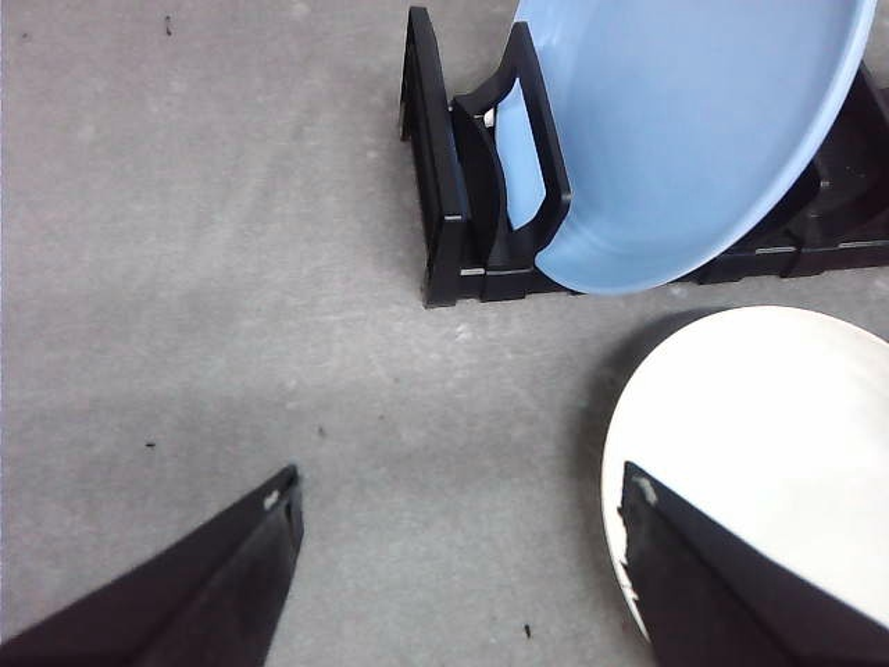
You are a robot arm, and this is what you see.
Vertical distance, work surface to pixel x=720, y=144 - 11.5 cm
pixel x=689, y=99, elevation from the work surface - 10.7 cm
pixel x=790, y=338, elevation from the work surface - 1.8 cm
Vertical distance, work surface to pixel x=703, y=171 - 10.2 cm
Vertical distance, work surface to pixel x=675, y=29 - 11.1 cm
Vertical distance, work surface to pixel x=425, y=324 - 0.0 cm
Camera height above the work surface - 29.4 cm
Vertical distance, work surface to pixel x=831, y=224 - 4.3 cm
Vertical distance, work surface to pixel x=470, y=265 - 2.4 cm
